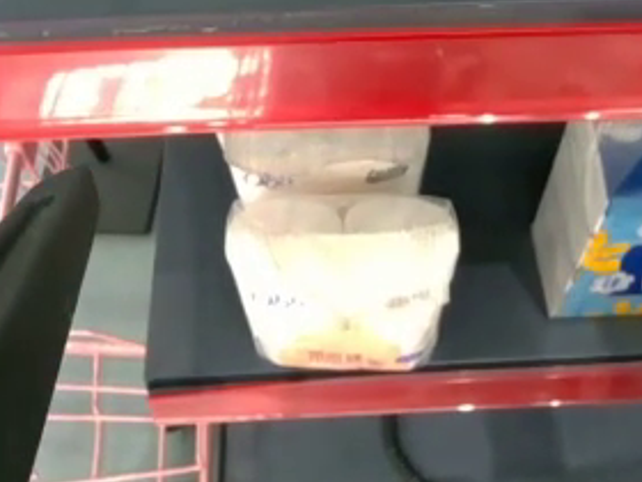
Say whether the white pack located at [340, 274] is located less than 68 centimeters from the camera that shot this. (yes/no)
yes
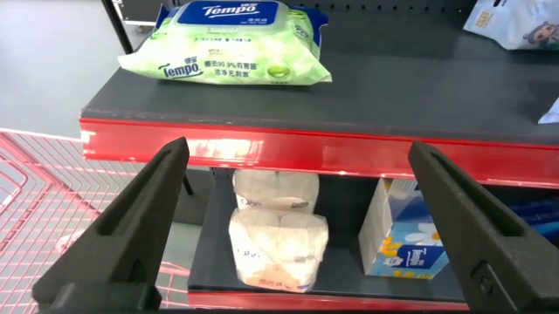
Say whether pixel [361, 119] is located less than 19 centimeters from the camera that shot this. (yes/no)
no
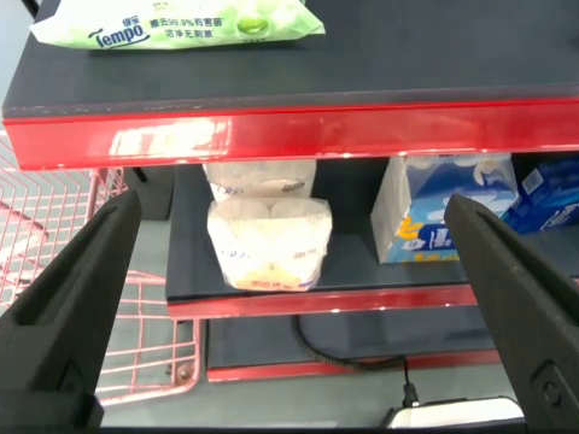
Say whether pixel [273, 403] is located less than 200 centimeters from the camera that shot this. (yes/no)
yes
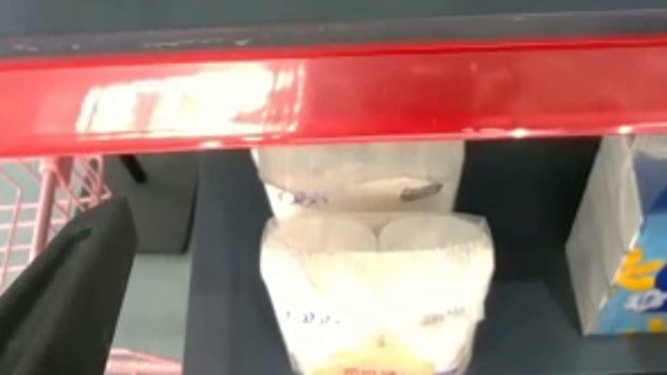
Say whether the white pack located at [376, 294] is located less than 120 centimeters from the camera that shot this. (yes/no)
yes
